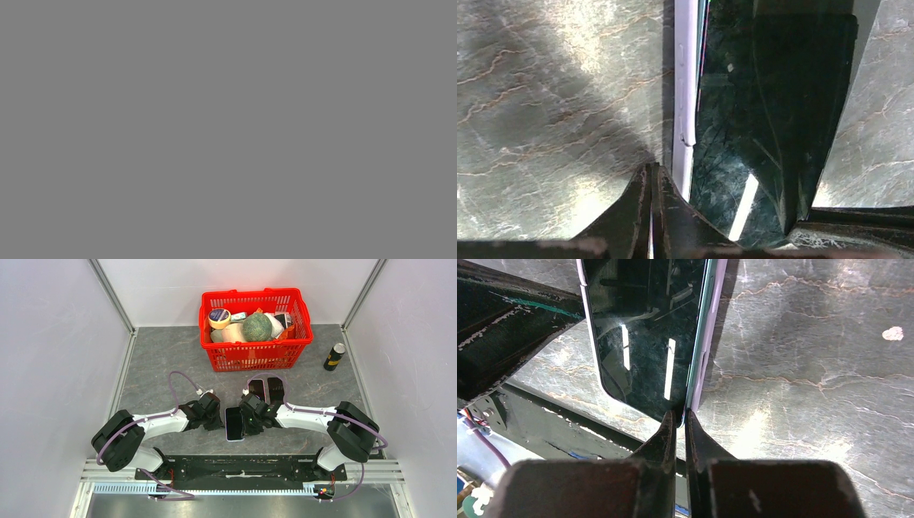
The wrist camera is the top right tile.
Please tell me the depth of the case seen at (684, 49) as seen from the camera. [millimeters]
About 123 mm.
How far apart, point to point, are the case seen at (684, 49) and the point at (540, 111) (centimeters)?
~5.1 cm
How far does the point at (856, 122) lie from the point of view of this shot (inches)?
It's about 8.3 in away.
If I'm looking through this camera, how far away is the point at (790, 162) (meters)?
The camera is 0.174 m from the point at (790, 162).
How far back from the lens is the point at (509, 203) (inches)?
It's roughly 5.0 in from the lens.
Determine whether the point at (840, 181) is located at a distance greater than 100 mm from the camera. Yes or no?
yes
